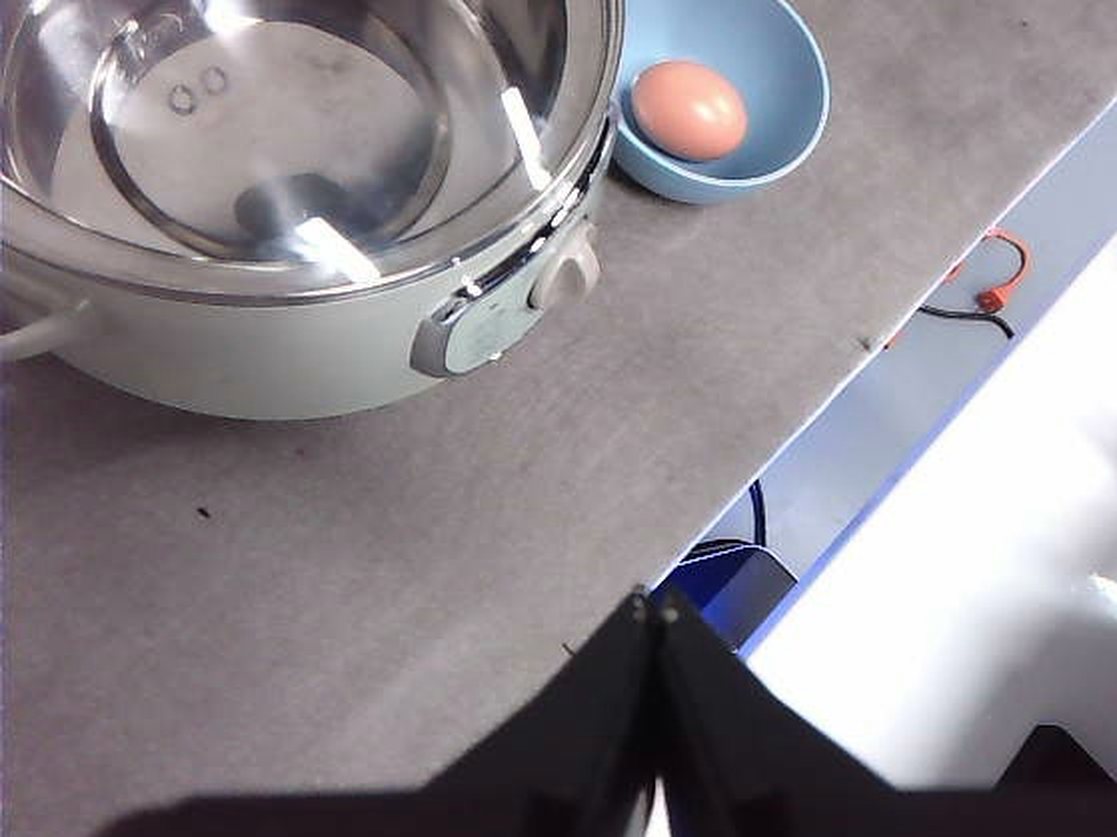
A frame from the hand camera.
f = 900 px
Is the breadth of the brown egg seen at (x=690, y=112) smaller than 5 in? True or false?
True.
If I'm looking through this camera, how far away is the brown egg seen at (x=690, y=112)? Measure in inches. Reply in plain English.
17.0 in, roughly.
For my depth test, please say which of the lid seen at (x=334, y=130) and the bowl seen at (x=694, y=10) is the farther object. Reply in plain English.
The bowl is farther.
